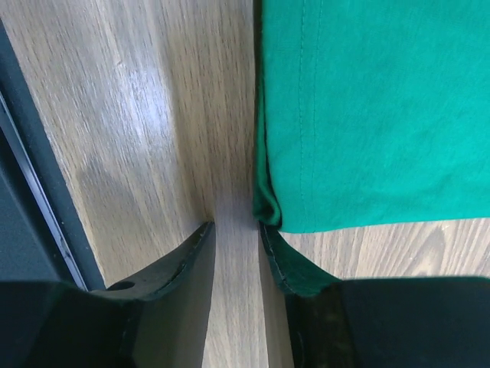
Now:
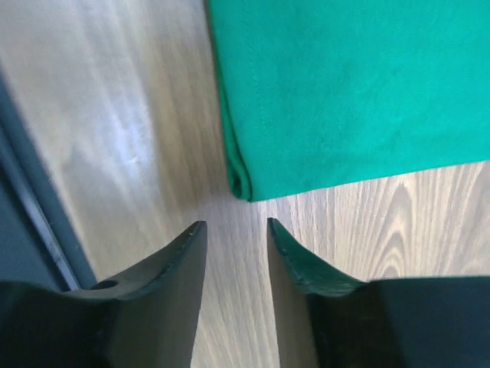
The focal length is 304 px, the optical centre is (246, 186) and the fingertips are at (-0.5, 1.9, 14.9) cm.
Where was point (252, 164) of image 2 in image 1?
[284, 197]
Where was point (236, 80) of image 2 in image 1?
[279, 107]
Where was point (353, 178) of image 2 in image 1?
[389, 219]
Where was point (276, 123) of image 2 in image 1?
[316, 157]
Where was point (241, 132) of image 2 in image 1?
[276, 163]
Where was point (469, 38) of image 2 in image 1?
out of view
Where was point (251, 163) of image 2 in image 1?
[282, 196]
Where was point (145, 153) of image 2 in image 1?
[168, 170]
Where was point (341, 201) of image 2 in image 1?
[370, 237]
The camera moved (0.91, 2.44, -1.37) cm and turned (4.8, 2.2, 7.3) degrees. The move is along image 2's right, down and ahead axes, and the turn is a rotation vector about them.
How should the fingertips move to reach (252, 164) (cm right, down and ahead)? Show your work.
Same point in image 1: (284, 197)
Lens distortion: small
With the camera's turn undone = (284, 197) rotated by (-4.8, -2.2, -7.3) degrees = (275, 218)
Shift in y = 218 - 164 = 54 px
Pixels from centre = 218 - 186 = 32 px
Depth = (focal length × move down - pixels from centre × move ahead) / shift = (304 × 2.44 - 32 × (-1.37)) / 54 = (741.76 - (-43.84)) / 54 = 785.6 / 54 = 14.5 cm
Right of the camera = (x - centre x) × depth / focal length = (252 - 246) × 14.5 / 304 = 0.3 cm
Down from the camera = (y - centre y) × depth / focal length = (164 - 186) × 14.5 / 304 = -1.0 cm
From the fingertips = (right, down, depth) - fingertips = (0.3, -1.0, 14.5) - (-0.5, 1.9, 14.9) = (0.8, -2.9, -0.4) cm
Would the fingertips close on that exact spot? no
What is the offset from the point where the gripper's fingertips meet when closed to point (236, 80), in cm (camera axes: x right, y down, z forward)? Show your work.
Same point in image 1: (279, 107)
Lens distortion: small
With the camera's turn undone = (279, 107) rotated by (-4.8, -2.2, -7.3) degrees = (258, 131)
Shift in y = 131 - 80 = 51 px
Pixels from centre = 131 - 186 = -55 px
Depth = (focal length × move down - pixels from centre × move ahead) / shift = (304 × 2.44 - (-55) × (-1.37)) / 51 = (741.76 - 75.35) / 51 = 666.41 / 51 = 13.1 cm
Right of the camera = (x - centre x) × depth / focal length = (236 - 246) × 13.1 / 304 = -0.4 cm
Down from the camera = (y - centre y) × depth / focal length = (80 - 186) × 13.1 / 304 = -4.6 cm
From the fingertips = (right, down, depth) - fingertips = (-0.4, -4.6, 13.1) - (-0.5, 1.9, 14.9) = (0.1, -6.5, -1.8) cm
Would the fingertips close on that exact spot? no
